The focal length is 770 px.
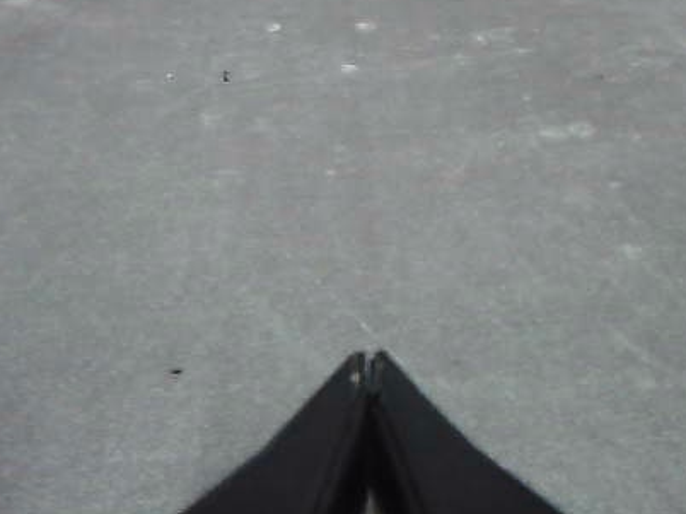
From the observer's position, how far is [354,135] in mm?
412

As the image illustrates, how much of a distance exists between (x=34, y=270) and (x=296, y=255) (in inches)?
4.12

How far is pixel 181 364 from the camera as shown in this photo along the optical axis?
0.28 meters

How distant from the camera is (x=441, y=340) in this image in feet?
0.95

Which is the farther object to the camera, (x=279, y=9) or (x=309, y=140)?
(x=279, y=9)

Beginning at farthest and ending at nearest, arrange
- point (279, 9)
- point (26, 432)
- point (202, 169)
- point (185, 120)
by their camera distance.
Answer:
point (279, 9)
point (185, 120)
point (202, 169)
point (26, 432)

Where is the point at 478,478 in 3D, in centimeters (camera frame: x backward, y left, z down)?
(-8.9, -1.5, 2.5)

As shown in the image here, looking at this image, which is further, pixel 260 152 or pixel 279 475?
pixel 260 152

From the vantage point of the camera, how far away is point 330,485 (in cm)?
9.1

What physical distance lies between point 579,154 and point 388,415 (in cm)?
32.5

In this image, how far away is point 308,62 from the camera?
485mm

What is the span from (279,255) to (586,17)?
351 mm

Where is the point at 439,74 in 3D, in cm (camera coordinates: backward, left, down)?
(-47.5, -6.0, -11.4)

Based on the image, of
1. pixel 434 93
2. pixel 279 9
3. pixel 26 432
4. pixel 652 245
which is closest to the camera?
pixel 26 432

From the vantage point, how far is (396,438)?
0.326 ft

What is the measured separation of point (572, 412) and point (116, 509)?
14.9cm

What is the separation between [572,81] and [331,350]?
0.28 m

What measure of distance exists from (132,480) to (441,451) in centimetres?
16.9

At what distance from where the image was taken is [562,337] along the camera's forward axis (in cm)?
29.2

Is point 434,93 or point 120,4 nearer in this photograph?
point 434,93

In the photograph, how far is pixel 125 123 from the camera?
416 millimetres

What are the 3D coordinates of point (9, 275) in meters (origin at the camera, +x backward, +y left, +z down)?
(-0.315, 0.133, 0.007)

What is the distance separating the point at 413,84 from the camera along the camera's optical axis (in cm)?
46.3
